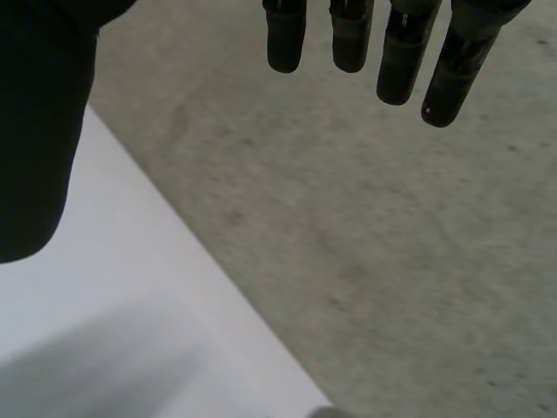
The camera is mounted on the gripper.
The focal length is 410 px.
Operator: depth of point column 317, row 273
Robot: around 24.9 in
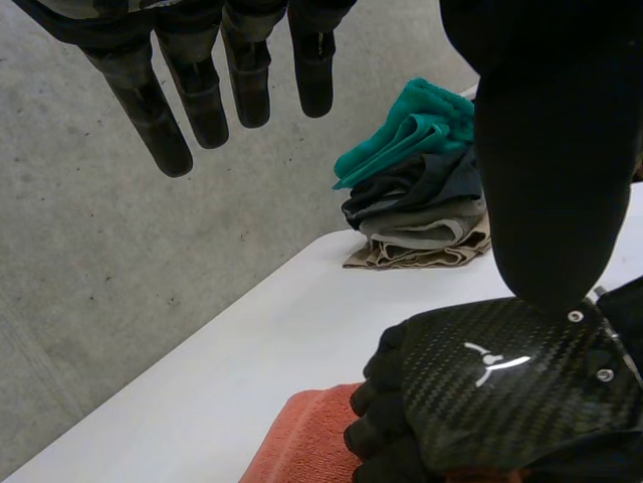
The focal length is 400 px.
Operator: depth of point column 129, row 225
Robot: around 26.7 in
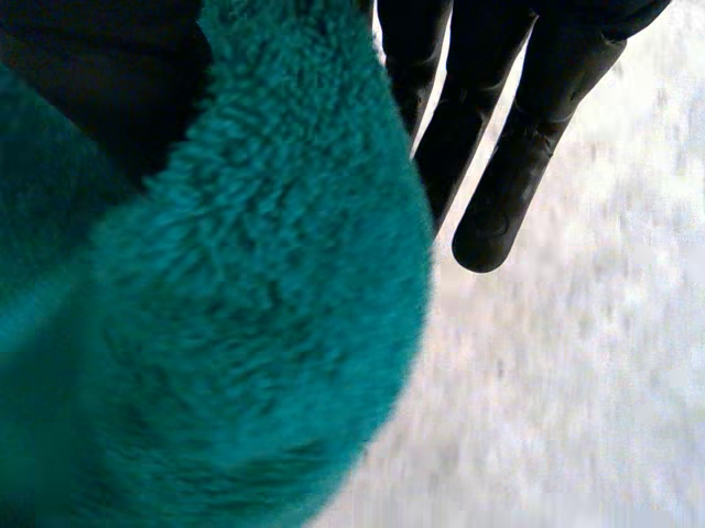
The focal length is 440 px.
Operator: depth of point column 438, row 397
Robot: around 18.4 in
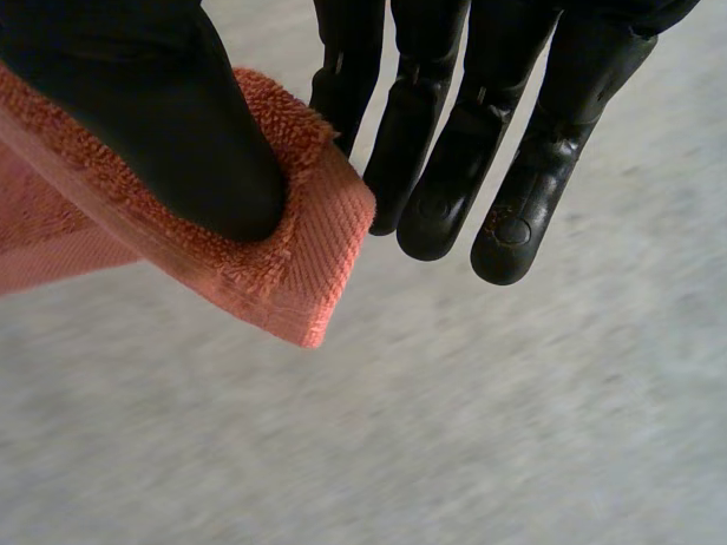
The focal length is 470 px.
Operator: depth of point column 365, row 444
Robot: around 22.7 in
